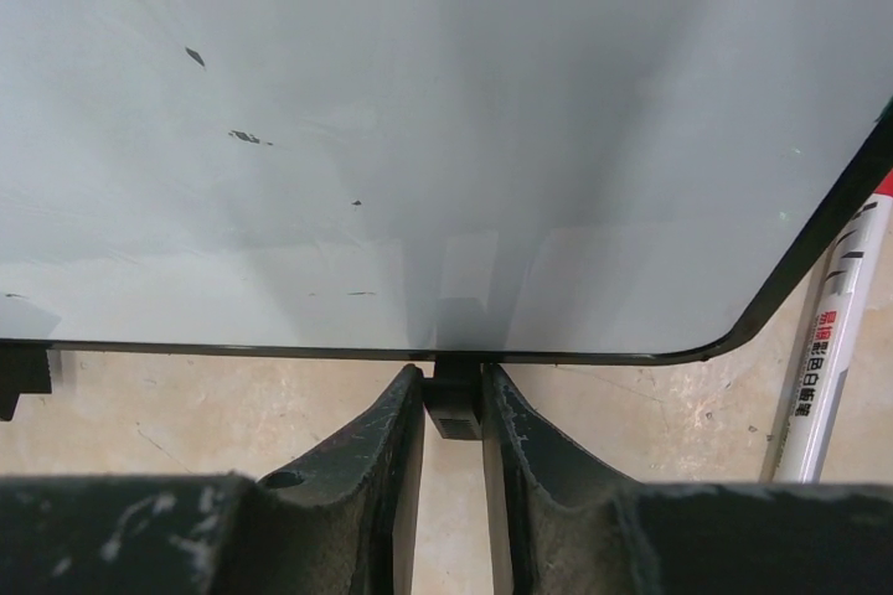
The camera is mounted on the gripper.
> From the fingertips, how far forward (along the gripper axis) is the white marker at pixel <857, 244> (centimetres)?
I'd say 2.0 cm.
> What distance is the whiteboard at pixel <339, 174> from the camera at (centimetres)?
The camera is 8.5 cm from the whiteboard at pixel <339, 174>.
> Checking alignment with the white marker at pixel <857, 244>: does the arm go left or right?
My answer: right.
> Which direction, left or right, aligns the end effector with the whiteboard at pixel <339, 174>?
Left, judging by the image.
